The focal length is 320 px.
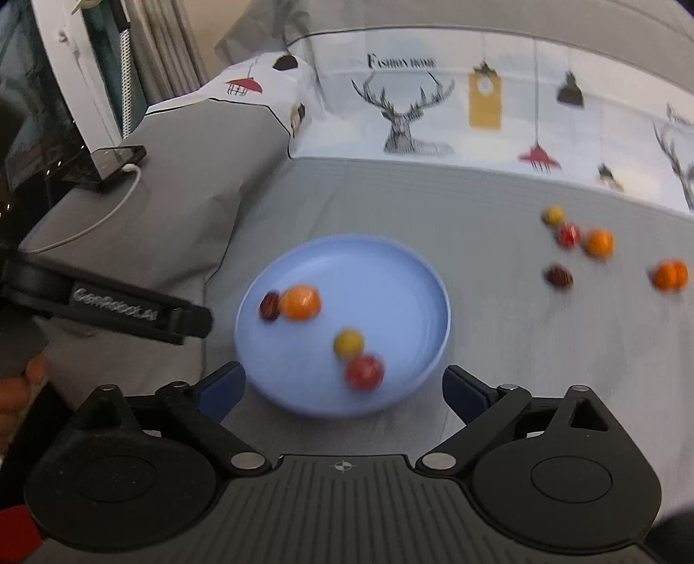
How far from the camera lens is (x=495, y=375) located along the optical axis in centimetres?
25.1

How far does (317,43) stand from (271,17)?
7.41 inches

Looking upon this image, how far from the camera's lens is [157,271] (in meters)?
0.290

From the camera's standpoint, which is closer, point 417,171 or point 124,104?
point 417,171

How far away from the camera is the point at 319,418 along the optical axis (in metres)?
0.254

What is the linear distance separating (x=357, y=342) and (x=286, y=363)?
6.9cm

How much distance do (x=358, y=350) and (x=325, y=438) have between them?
79 millimetres

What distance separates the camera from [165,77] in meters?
0.657

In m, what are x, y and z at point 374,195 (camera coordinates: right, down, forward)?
(0.040, -0.134, 0.442)

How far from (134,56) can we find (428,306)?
88.8 centimetres

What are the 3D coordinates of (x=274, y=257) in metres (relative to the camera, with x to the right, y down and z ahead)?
(-0.085, -0.040, 0.385)

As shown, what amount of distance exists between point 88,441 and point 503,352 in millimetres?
293

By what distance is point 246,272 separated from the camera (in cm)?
37.5

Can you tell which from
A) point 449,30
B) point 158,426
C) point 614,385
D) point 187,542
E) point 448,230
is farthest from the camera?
point 449,30

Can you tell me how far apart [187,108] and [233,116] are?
8.5 centimetres

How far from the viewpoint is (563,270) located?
289 mm

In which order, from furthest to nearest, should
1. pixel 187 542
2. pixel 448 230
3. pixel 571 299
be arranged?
pixel 448 230, pixel 571 299, pixel 187 542

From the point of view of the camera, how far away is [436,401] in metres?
0.247

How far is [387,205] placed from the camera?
42.2 centimetres

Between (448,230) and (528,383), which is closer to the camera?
(528,383)

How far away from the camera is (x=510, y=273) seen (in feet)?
1.046

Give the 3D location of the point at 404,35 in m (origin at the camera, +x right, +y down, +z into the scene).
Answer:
(0.108, -0.462, 0.446)

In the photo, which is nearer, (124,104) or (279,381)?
(279,381)
